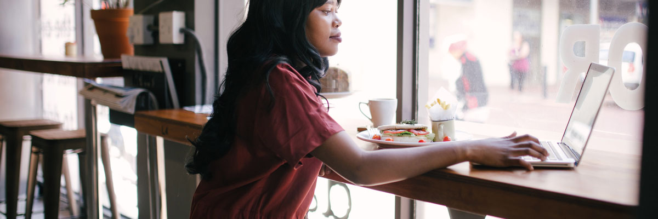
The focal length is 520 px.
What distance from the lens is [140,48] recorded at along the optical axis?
274cm

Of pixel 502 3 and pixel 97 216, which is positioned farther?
pixel 97 216

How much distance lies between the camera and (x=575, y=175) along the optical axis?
102 centimetres

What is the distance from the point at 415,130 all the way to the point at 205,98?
4.58ft

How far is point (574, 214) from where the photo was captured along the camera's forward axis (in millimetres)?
869

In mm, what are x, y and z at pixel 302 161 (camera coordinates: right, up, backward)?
(-59, -119, -1188)

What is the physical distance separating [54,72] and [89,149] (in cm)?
42

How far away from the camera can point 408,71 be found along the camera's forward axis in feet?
5.94

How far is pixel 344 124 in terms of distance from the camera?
178 cm

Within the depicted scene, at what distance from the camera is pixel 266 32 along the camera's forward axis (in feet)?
3.78

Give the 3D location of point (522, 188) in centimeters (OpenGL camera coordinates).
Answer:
(35, -14, -93)

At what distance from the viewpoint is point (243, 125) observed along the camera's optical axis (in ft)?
3.54

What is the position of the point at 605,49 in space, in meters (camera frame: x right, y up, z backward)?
(0.72, 0.16, -1.36)

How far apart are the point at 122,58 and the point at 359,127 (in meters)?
1.53

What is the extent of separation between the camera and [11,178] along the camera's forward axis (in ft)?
10.0

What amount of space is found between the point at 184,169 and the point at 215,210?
50.7 inches

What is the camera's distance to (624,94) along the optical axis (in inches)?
51.1

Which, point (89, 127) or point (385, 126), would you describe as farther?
point (89, 127)

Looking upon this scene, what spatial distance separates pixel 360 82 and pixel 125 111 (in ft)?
3.42

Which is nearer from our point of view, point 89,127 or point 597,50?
point 597,50

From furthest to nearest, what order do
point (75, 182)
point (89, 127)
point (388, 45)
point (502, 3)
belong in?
point (75, 182) → point (89, 127) → point (388, 45) → point (502, 3)

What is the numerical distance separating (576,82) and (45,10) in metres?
4.26

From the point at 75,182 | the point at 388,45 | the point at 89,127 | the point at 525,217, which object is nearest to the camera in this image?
the point at 525,217
